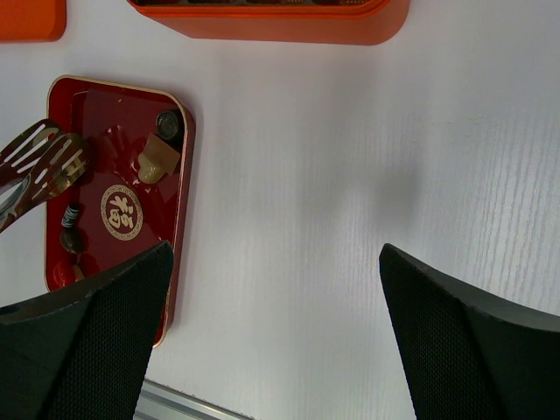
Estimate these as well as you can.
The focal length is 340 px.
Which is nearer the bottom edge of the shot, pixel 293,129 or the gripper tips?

the gripper tips

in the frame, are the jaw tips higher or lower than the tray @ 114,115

lower

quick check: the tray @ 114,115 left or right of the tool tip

left

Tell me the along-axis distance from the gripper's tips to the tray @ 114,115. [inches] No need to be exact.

8 in

